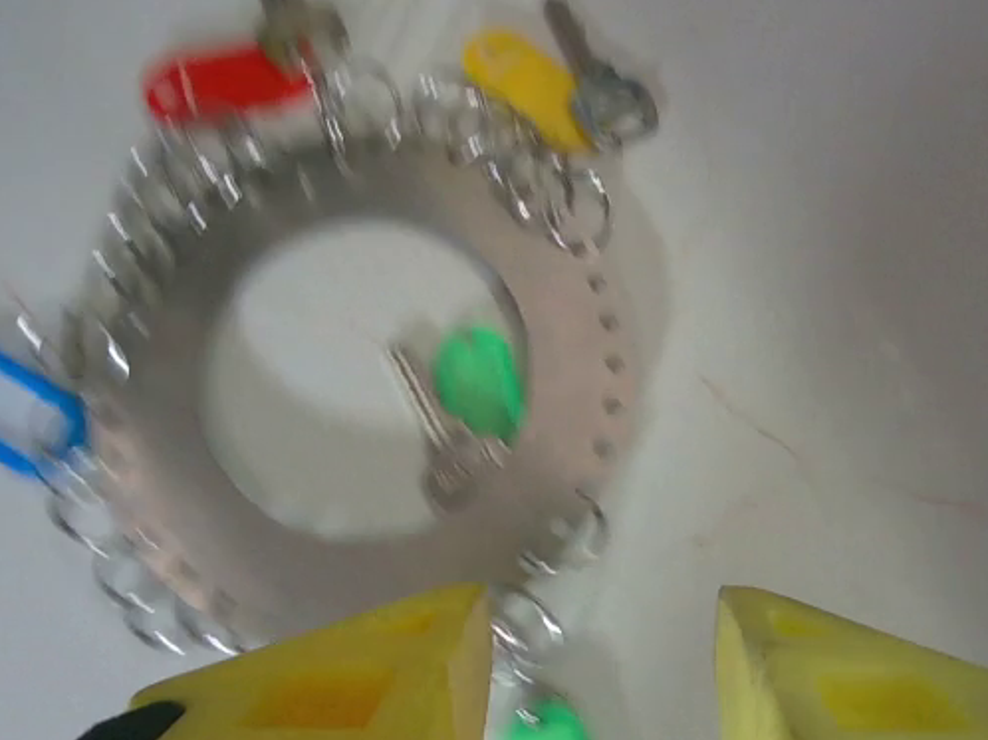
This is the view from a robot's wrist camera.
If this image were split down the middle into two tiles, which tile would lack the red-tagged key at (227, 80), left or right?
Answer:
right
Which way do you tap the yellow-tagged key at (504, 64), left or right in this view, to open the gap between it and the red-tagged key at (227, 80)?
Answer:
right
